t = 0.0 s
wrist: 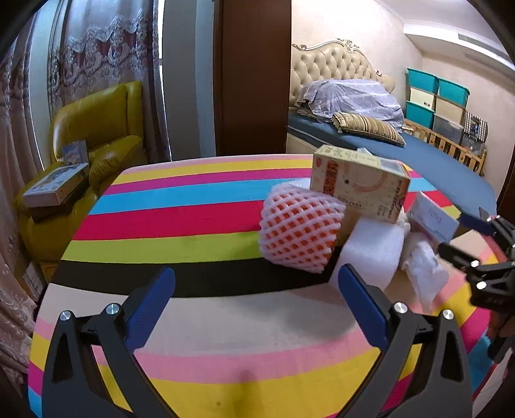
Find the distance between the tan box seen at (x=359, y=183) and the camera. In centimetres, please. 16.8 cm
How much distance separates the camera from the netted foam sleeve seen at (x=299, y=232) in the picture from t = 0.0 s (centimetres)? 15.9 cm
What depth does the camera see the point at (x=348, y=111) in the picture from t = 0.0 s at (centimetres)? 143.7 cm
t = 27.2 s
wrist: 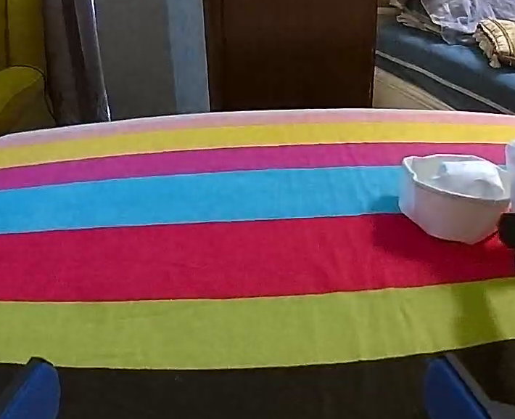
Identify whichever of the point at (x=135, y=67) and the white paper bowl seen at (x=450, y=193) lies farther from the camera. the point at (x=135, y=67)
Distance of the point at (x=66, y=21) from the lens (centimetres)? 140.2 cm
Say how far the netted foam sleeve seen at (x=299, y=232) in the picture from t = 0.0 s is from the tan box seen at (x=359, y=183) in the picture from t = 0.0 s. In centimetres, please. 7.5 cm
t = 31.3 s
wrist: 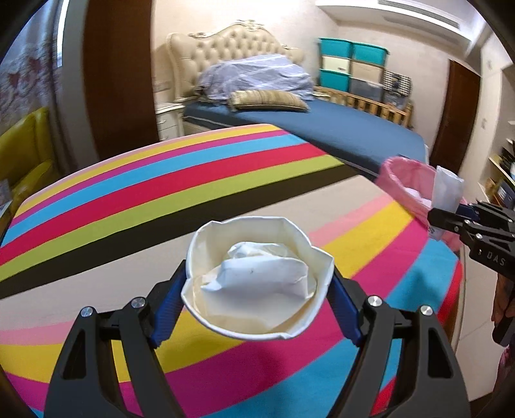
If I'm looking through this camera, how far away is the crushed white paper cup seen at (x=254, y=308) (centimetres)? 8.6 cm
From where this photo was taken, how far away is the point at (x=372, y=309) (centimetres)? 6.3 cm
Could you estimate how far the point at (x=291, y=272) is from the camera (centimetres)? 9.1 cm
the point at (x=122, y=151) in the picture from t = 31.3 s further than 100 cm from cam no
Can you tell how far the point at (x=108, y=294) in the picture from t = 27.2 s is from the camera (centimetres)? 22.3 cm
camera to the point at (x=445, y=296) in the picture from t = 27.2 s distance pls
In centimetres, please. 21.4 cm
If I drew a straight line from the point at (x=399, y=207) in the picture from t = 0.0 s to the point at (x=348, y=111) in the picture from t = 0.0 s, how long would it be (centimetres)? 167.9 cm
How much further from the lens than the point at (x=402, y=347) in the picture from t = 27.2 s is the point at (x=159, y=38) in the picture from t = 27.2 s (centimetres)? 119.2 cm
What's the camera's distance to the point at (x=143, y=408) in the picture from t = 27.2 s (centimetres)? 16.5 cm
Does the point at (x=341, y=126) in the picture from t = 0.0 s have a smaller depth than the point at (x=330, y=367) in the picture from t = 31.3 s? no
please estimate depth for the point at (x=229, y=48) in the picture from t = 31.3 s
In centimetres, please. 155.9 cm
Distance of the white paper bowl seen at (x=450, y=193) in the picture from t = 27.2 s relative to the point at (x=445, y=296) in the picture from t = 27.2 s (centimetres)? 5.8 cm
